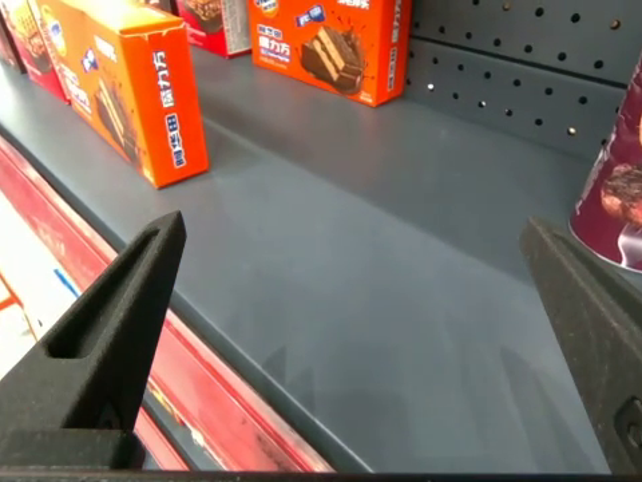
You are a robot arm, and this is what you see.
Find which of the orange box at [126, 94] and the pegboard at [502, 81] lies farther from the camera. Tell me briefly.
The farther one is the pegboard.
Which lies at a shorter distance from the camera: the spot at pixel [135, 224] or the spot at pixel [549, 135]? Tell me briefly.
Looks like the spot at pixel [135, 224].
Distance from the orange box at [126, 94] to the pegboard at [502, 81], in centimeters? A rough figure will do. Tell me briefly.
Around 31 centimeters, point to point.
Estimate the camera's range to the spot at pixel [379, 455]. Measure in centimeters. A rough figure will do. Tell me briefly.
Maybe 16 centimeters.
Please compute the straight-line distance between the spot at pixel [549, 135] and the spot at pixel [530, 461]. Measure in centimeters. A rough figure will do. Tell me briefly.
Approximately 30 centimeters.
